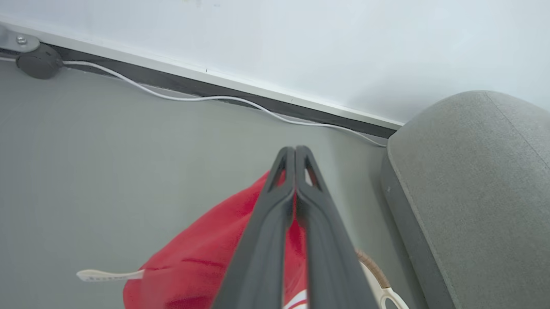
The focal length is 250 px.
### Where along the depth axis is the point at (376,97), counting from the camera?
roughly 581 millimeters

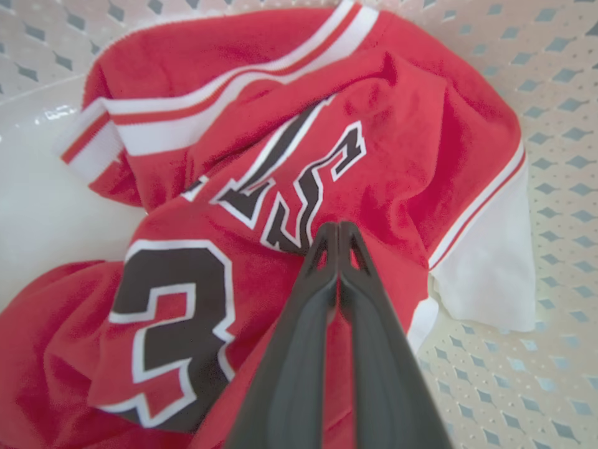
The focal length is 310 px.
### Where along the depth axis is the point at (580,70), counting from the camera?
roughly 90 millimeters

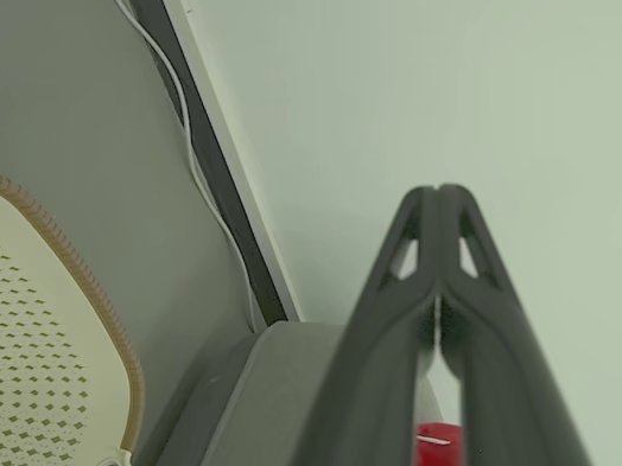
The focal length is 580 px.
### Where along the depth axis is the point at (526,11), counting from the camera?
roughly 526 millimeters

